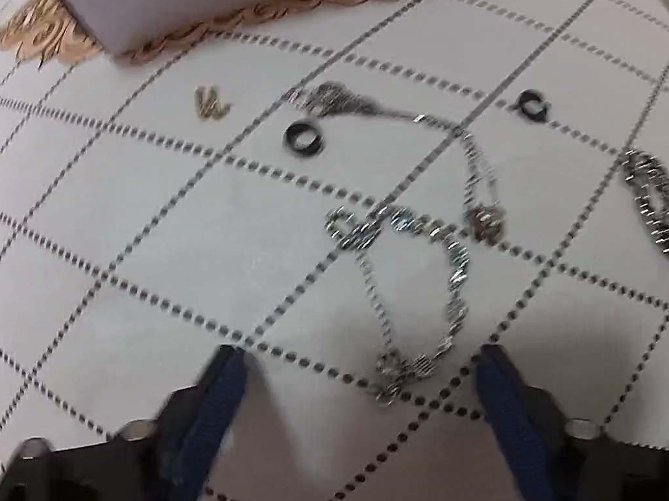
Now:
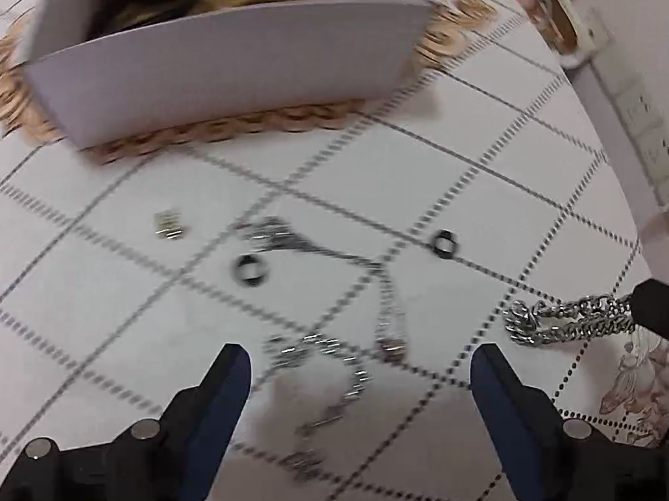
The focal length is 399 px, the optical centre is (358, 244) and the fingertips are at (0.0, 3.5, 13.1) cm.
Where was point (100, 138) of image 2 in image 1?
[135, 36]
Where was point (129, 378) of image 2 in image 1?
[161, 279]
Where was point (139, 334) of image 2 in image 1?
[175, 226]
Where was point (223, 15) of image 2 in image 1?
out of view
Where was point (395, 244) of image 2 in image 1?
[474, 105]
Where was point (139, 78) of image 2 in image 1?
out of view
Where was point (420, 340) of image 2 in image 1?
[518, 212]
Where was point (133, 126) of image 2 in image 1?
[168, 16]
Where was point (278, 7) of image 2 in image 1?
out of view
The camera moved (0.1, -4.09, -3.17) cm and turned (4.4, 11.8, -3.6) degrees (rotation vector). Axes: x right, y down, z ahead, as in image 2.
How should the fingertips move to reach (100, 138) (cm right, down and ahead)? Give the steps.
In image 1: (135, 36)
Lens distortion: too large to triangulate
Estimated depth ≈ 16.4 cm
Right of the camera ≈ -12.9 cm
Down from the camera ≈ -5.3 cm
Offset = (right, down, depth) − fingertips = (-12.9, -5.3, 16.4) − (0.0, 3.5, 13.1) = (-12.9, -8.8, 3.3) cm
Between the fingers? no
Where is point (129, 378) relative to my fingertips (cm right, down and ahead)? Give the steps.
In image 1: (161, 279)
Lens distortion: too large to triangulate
Estimated depth ≈ 14.3 cm
Right of the camera ≈ -9.8 cm
Down from the camera ≈ 5.7 cm
Offset = (right, down, depth) − fingertips = (-9.8, 5.7, 14.3) − (0.0, 3.5, 13.1) = (-9.8, 2.2, 1.2) cm
Between the fingers? no
